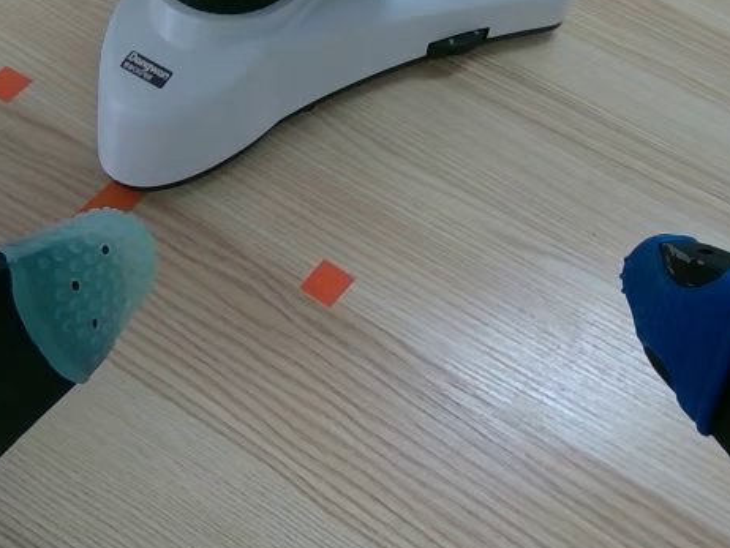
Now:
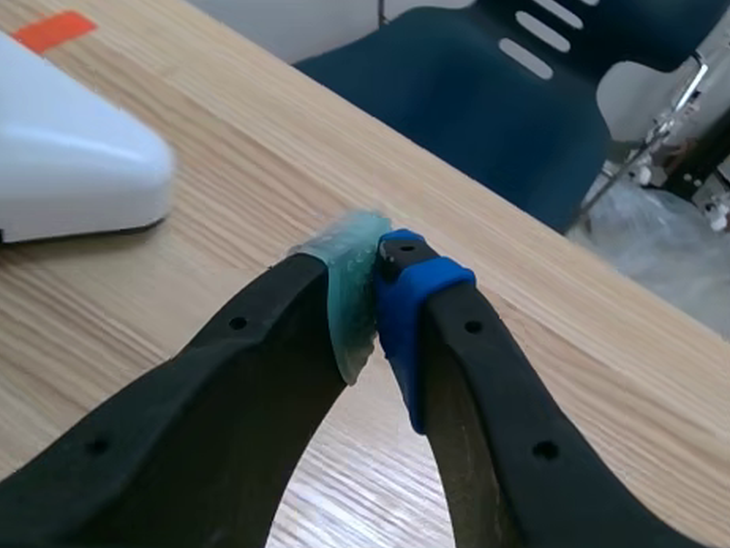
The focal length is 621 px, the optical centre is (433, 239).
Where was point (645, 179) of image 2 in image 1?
out of view
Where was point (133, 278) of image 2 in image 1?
[552, 60]
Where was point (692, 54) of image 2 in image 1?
out of view
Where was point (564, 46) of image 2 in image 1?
out of view
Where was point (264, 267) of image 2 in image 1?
[628, 50]
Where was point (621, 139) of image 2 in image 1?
out of view
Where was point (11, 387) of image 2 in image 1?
[513, 121]
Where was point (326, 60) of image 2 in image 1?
out of view
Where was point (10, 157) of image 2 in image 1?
out of view
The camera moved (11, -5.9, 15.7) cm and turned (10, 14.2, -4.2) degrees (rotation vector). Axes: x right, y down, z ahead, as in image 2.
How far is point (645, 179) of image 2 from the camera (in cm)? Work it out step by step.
Match in image 1: out of view, so can't triangulate
Depth ≈ 166.6 cm
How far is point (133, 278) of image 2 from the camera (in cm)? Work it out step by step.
Match in image 1: (552, 60)
Lens distortion: small
Without the rotation = (552, 60) rotated by (-10, -14.2, 4.2) degrees = (403, 179)
Shift in x = 403 - 133 = 270 px
Pixels from centre = 403 - 433 = -30 px
Depth = (focal length · move right - pixels from centre · move ahead) / shift = (621 · 11 - (-30) · 15.7) / 270 = (6831 - (-471)) / 270 = 7302 / 270 = 27.0 cm
